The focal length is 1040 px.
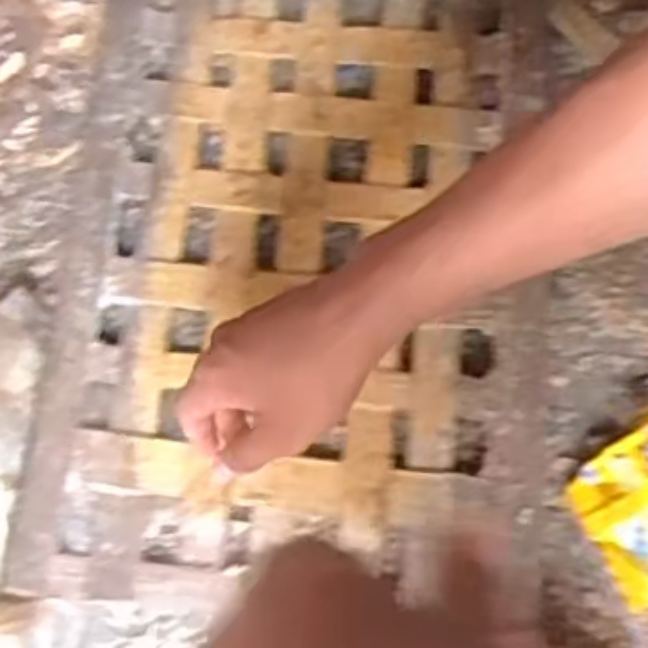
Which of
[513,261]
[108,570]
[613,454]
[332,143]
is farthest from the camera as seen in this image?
[332,143]

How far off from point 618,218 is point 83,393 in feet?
1.309

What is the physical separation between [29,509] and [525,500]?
31.7cm

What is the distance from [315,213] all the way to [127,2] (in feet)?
0.743

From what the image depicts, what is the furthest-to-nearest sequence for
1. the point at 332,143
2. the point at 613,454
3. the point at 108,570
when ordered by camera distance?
the point at 332,143, the point at 613,454, the point at 108,570

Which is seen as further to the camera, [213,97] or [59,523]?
[213,97]

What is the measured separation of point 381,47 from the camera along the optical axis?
31.65 inches

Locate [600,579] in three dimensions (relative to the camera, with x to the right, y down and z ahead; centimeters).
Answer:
(17.7, 16.4, 68.6)

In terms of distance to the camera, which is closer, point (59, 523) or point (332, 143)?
point (59, 523)

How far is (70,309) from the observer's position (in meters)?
0.699

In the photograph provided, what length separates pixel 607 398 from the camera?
73.2 cm

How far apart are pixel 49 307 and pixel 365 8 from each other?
34.0 cm

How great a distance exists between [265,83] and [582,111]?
0.440 metres

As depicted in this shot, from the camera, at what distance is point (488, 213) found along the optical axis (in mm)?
420

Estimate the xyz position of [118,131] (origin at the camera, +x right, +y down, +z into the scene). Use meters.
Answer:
(-0.152, -0.142, 0.762)

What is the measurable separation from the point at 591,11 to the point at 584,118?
49.9 cm

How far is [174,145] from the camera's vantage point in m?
0.766

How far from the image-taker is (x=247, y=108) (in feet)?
2.532

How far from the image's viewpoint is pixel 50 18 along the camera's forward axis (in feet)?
2.654

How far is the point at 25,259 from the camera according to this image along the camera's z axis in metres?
0.741

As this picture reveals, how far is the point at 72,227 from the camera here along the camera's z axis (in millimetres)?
724

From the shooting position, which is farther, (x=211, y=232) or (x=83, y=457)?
(x=211, y=232)

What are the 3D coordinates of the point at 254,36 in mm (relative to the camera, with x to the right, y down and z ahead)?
(-54, -222, 806)
